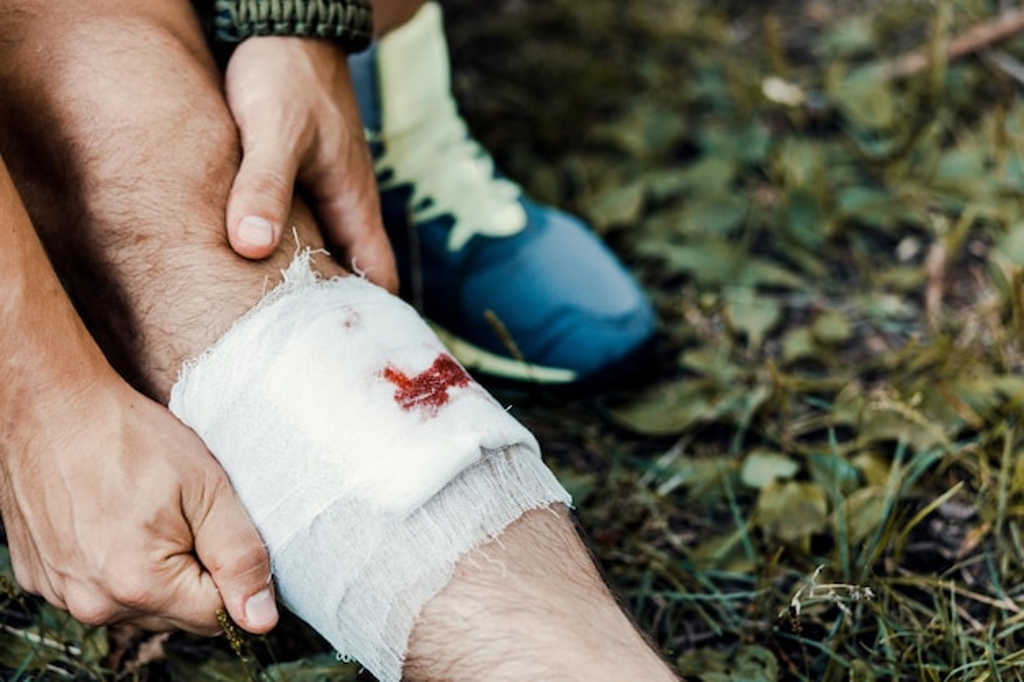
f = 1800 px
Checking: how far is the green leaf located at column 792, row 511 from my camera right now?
4.1ft
